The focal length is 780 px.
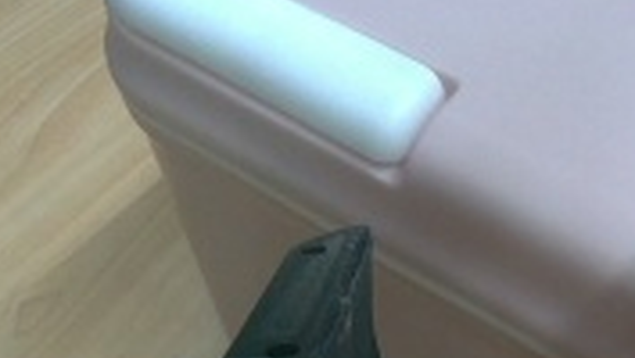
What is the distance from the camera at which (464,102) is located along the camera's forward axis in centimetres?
14.2

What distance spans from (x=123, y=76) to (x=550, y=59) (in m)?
0.088

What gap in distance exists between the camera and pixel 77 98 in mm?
361

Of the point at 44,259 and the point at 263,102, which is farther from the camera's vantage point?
the point at 44,259

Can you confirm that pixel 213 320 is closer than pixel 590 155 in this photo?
No

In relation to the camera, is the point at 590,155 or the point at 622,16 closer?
the point at 590,155

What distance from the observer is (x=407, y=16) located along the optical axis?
15.7cm

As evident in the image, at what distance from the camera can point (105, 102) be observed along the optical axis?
1.176ft

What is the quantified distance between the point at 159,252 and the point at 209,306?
1.25 inches

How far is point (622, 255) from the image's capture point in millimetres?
112

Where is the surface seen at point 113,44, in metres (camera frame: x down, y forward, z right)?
(-0.027, 0.175, -0.041)

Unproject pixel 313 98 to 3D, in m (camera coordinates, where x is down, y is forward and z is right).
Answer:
(-0.014, 0.147, 0.000)

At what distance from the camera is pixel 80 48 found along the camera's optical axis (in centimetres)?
38.1

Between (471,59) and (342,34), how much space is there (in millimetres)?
25

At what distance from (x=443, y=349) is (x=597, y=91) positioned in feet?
0.207

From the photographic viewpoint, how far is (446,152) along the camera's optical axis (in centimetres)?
13.8

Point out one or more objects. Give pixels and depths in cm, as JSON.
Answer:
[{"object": "pink box", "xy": [597, 69], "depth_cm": 14.8}]

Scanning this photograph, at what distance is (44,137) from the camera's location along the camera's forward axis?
1.138 ft
